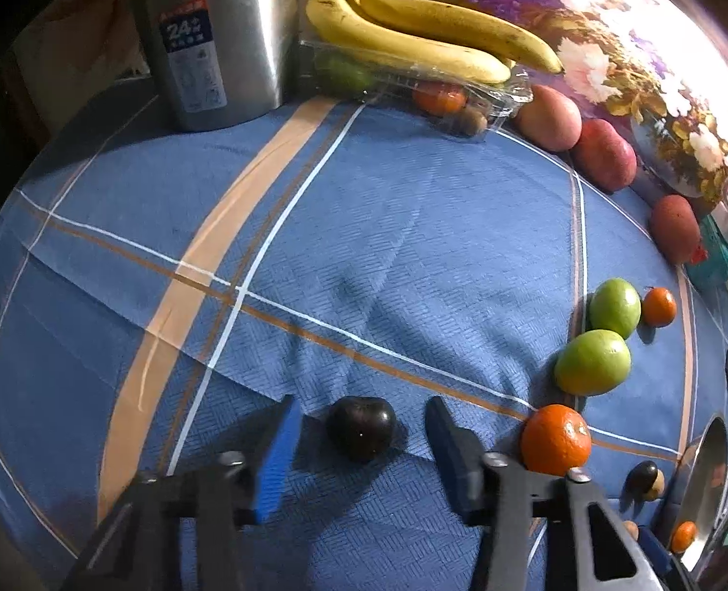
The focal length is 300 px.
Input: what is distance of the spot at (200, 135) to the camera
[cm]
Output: 18.2 centimetres.
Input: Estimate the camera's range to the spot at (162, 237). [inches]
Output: 5.7 inches.
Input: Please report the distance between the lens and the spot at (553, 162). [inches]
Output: 8.5 inches.
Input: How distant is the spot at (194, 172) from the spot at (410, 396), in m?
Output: 0.193 metres.
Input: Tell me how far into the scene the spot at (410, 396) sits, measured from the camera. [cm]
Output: 12.9 centimetres.
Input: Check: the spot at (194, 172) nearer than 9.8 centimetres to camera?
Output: No.
